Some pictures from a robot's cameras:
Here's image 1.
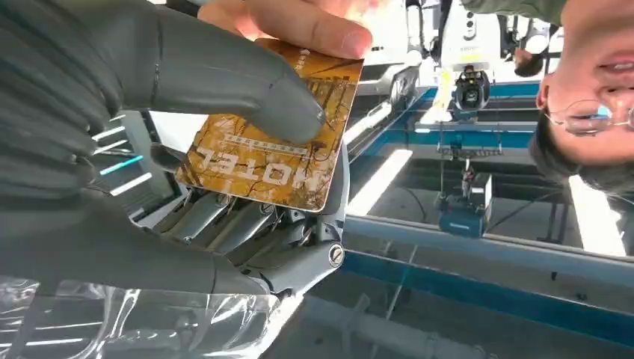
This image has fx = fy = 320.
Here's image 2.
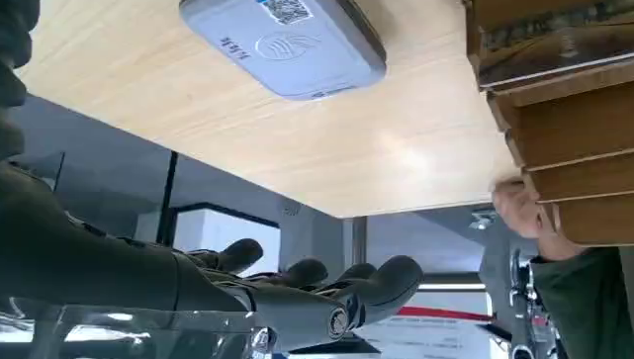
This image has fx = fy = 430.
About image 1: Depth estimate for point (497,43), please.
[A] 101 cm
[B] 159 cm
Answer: B
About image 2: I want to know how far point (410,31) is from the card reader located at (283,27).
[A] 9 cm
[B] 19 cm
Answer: A
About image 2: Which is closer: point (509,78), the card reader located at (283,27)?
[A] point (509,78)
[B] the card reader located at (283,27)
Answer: A
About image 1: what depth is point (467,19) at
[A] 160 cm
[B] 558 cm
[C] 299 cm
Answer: A
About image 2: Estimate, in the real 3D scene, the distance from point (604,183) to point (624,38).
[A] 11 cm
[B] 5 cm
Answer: A
